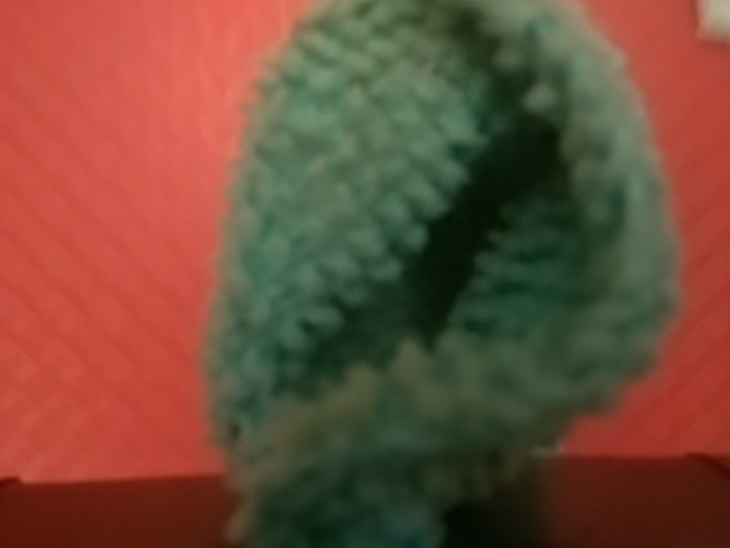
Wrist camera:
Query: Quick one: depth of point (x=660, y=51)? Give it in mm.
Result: 176 mm.
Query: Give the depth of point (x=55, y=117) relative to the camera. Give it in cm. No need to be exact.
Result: Close to 18 cm.
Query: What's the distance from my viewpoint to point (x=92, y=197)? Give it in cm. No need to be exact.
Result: Roughly 18 cm.
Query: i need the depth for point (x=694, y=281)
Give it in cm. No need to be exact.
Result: I'd say 18 cm.
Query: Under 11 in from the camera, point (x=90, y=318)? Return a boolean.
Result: true
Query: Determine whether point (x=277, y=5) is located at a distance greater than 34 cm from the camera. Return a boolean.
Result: false
